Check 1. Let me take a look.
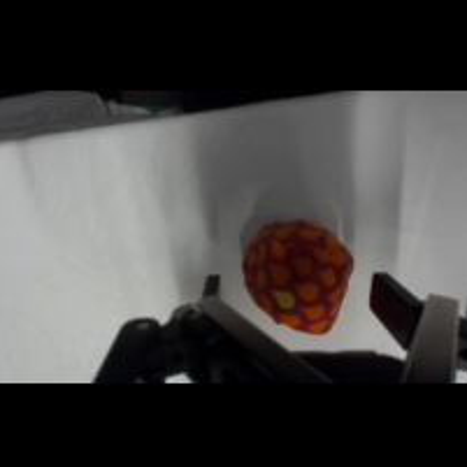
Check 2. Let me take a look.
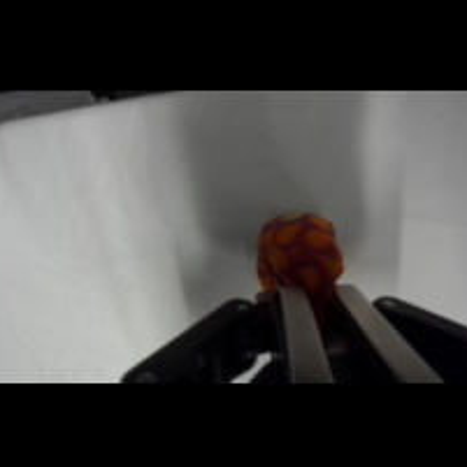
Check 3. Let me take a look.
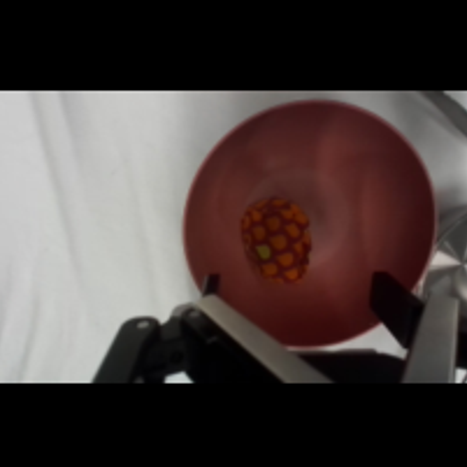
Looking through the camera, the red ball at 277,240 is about 215 mm away.
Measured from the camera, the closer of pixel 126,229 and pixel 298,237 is pixel 298,237.
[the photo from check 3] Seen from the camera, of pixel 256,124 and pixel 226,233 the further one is pixel 226,233.
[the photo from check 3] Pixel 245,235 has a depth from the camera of 229 mm.
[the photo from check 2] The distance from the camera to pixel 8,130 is 161 mm.
